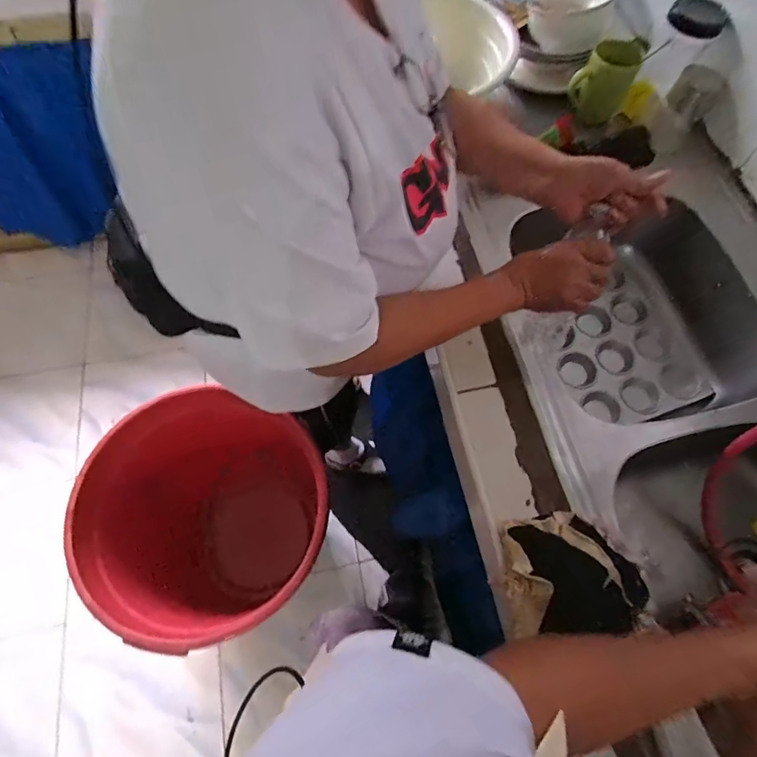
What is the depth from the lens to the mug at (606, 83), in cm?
85.8
